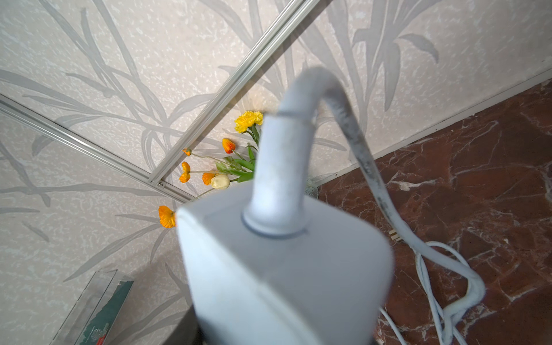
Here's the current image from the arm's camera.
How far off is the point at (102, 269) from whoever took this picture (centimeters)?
56.3 cm
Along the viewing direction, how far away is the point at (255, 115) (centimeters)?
46.1 cm
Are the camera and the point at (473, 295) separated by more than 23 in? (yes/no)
No
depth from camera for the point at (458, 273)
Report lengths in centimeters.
30.9 cm
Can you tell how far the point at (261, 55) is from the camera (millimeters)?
374 mm
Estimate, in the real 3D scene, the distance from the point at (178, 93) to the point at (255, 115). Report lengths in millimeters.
202 mm
